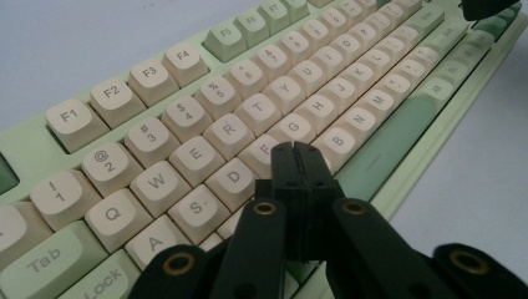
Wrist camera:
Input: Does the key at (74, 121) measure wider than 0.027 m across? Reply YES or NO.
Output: NO
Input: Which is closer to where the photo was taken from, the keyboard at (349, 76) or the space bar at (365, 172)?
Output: That's the space bar.
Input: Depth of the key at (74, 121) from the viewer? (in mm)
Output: The key at (74, 121) sits about 111 mm away.
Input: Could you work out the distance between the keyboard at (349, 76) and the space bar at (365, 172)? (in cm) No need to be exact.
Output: That's roughly 6 cm.
